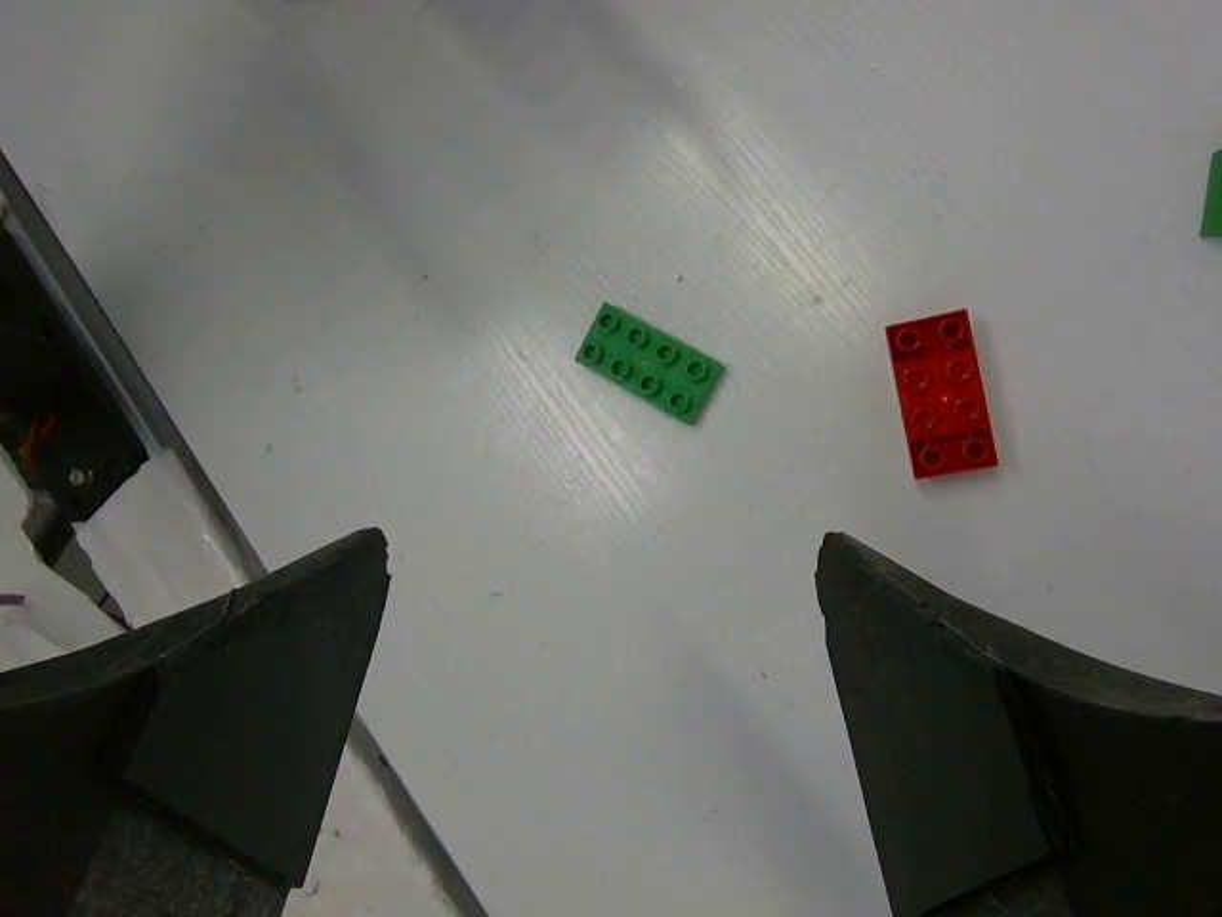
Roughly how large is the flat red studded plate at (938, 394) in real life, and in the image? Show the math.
True span ≈ 6.4 cm
Edge pixels: (926, 317), (957, 475)
Apparent span = sqrt((957 - 926)^2 + (475 - 317)^2) = 161 px
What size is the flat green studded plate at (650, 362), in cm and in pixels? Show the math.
True span ≈ 6.6 cm
Edge pixels: (589, 331), (711, 397)
Apparent span = sqrt((711 - 589)^2 + (397 - 331)^2) = 139 px
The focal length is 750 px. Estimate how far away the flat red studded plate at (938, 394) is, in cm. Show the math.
Distance = focal length * true span / apparent span = 750 * 6.4 / 161 = 29.8 cm
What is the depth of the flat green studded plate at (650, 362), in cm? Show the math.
Distance = focal length * true span / apparent span = 750 * 6.6 / 139 = 35.6 cm
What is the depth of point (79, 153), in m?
0.47
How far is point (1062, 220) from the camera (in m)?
0.30
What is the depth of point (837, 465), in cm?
32.7
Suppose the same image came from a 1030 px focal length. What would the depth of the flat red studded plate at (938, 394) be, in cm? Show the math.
Distance = focal length * true span / apparent span = 1030 * 6.4 / 161 = 40.9 cm
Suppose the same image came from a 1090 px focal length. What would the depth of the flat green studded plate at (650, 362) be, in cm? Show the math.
Distance = focal length * true span / apparent span = 1090 * 6.6 / 139 = 51.8 cm
